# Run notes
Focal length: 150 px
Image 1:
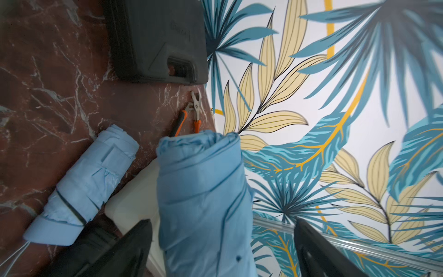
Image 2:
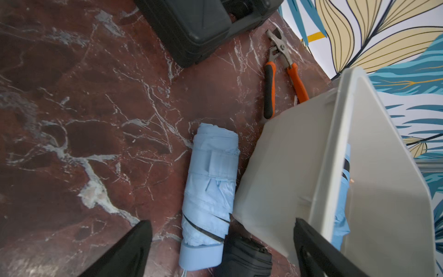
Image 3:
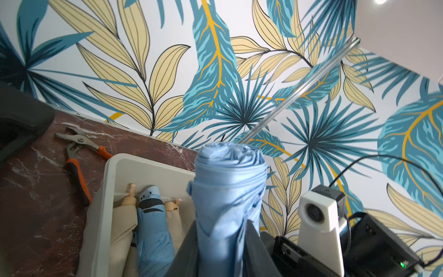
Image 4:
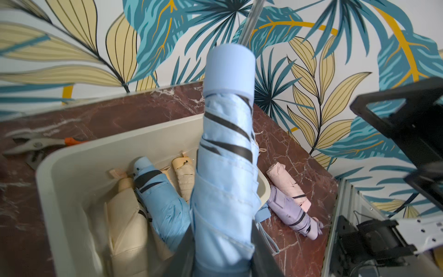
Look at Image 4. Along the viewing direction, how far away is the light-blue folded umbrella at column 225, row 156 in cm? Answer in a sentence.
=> The light-blue folded umbrella at column 225, row 156 sits about 6.9 cm away.
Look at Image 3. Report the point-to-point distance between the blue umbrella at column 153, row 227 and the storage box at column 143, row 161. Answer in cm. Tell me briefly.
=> Just about 12.3 cm.
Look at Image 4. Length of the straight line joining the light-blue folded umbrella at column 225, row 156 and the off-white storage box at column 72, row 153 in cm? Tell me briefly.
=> approx 23.9 cm
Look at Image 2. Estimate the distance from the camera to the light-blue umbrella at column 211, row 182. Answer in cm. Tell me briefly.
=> The depth is 18.2 cm.
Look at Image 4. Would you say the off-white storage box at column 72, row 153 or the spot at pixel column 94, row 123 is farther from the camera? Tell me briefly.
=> It's the spot at pixel column 94, row 123.
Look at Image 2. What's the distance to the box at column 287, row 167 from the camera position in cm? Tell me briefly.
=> 16.7 cm, roughly.
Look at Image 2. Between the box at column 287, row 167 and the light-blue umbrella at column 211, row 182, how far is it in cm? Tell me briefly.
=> I get 8.7 cm.
